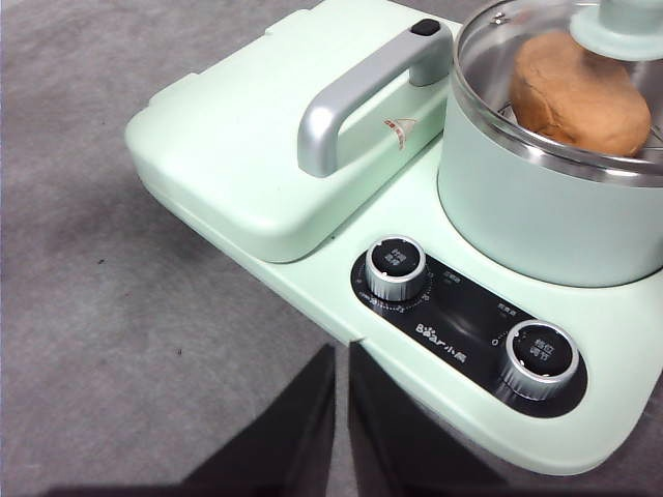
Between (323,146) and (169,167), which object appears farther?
(169,167)

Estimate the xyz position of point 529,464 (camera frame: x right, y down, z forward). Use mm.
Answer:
(87, 99, 214)

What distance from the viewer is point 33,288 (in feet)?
1.144

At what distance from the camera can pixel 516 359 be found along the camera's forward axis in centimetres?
21.8

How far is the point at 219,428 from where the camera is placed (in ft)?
0.915

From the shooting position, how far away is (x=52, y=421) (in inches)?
11.28

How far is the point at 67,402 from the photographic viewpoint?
0.963 ft

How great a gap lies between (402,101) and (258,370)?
7.87 inches

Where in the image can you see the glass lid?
[518,41]

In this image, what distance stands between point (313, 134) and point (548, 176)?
0.403 feet

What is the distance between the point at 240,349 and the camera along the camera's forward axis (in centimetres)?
30.9

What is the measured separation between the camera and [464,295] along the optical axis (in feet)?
0.855

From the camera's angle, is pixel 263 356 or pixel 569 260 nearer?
pixel 569 260

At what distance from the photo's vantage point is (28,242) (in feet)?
1.236

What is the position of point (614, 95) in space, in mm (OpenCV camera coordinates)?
(140, -77, 238)

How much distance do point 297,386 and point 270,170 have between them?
7.98 inches

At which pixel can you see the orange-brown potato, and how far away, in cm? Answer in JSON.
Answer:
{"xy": [581, 94], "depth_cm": 24.2}

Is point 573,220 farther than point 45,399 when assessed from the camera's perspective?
No

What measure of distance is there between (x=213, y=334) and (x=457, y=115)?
0.208m
